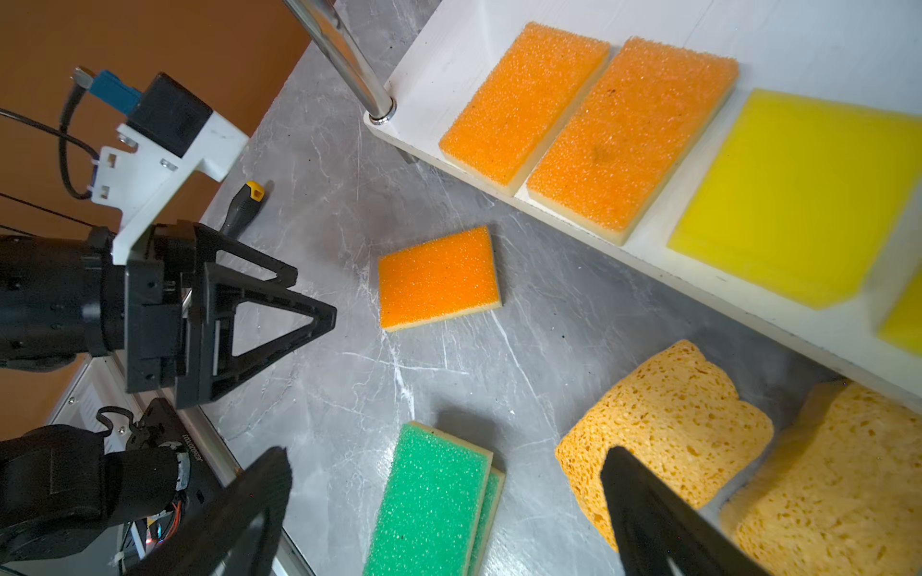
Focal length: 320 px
If the orange sponge near 501,135 stays put, which way does the yellow sponge near 792,214 go to reach it, right or left?
left
To end up at the yellow sponge near 792,214, should the orange-topped sponge near 651,104 be nudged left or right?
right
hey, in this photo is the yellow sponge near 792,214 on the left or right side of the green sponge near 440,469?
right
Which direction in the image, down or up, should the yellow sponge near 792,214 be moved toward the green sponge near 440,469?
down
